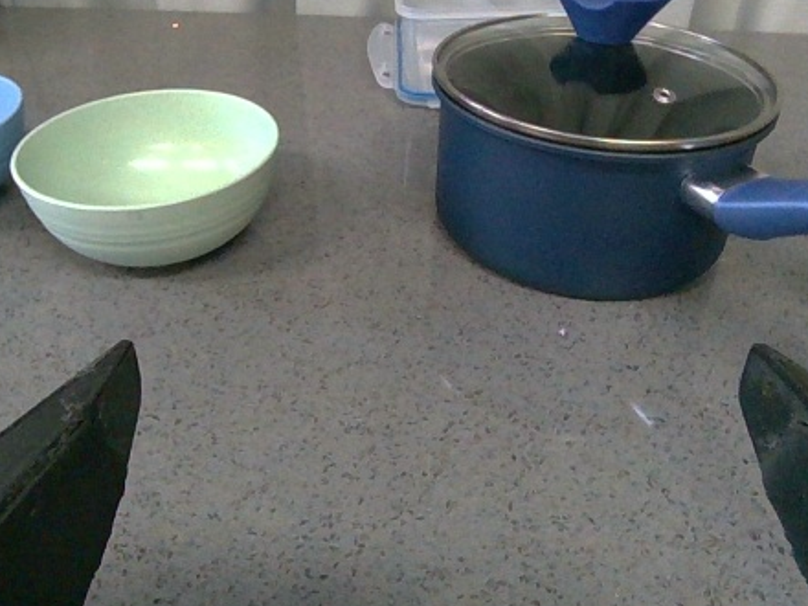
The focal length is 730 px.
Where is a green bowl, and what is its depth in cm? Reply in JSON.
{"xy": [142, 179], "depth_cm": 43.0}
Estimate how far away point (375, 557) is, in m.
0.24
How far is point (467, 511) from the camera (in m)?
0.25
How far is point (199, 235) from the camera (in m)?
0.35
